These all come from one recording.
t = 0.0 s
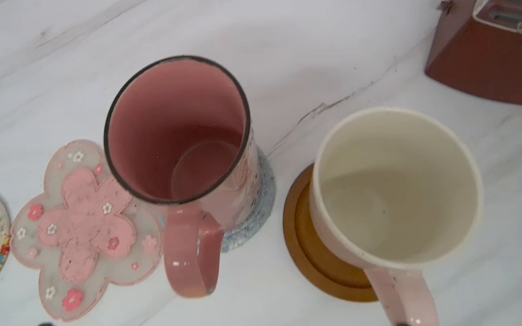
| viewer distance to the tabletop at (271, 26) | 353 millimeters |
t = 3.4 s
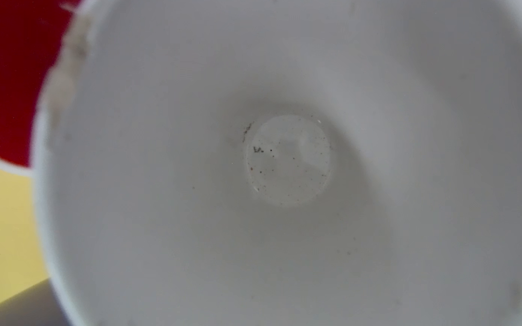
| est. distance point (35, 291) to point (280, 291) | 118 millimeters |
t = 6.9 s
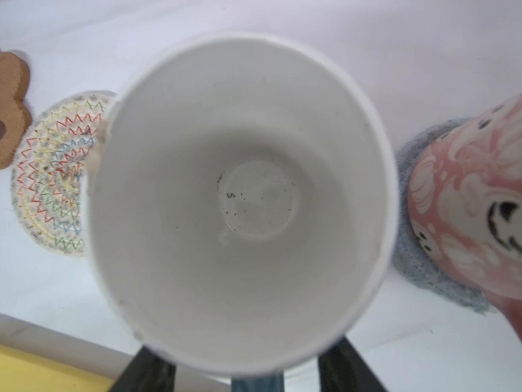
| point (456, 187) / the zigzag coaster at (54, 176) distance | 233 millimeters |
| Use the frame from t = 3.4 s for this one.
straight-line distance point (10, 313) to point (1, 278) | 112 millimeters |
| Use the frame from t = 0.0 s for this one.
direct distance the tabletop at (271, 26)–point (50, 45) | 259 millimeters |
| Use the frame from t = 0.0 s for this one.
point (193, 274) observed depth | 172 millimeters |
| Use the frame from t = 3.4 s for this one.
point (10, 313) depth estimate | 107 millimeters |
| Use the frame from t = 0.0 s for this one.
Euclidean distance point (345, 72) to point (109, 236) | 264 millimeters |
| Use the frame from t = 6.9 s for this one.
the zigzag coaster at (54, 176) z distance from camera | 176 millimeters |
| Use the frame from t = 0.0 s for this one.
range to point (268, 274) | 276 millimeters |
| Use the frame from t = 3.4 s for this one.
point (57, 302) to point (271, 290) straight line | 98 millimeters |
